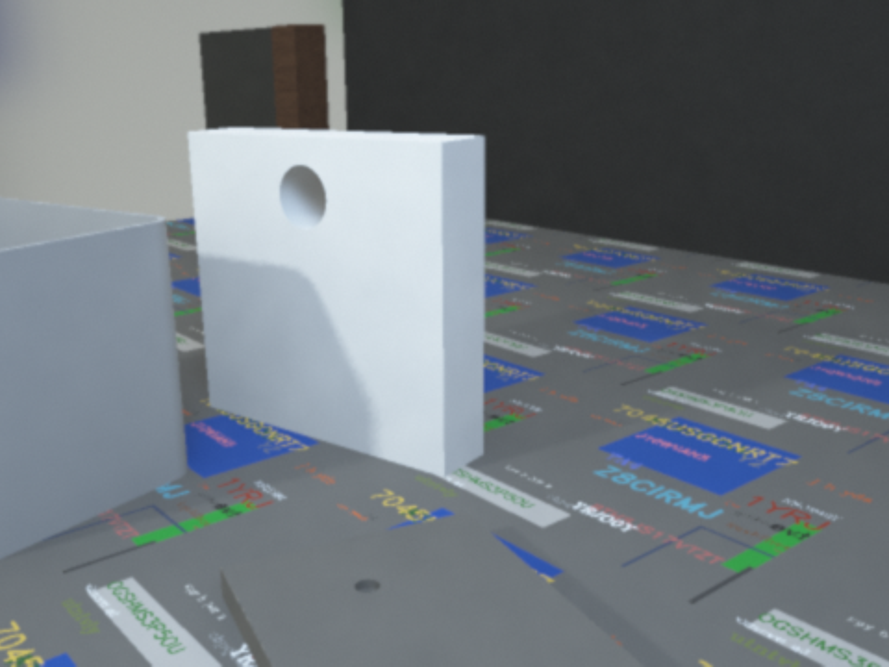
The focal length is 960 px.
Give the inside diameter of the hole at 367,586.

1.1 cm

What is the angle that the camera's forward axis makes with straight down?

74°

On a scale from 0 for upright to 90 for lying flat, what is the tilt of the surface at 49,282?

0°

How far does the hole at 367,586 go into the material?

0.4 cm

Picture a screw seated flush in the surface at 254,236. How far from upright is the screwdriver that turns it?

90°

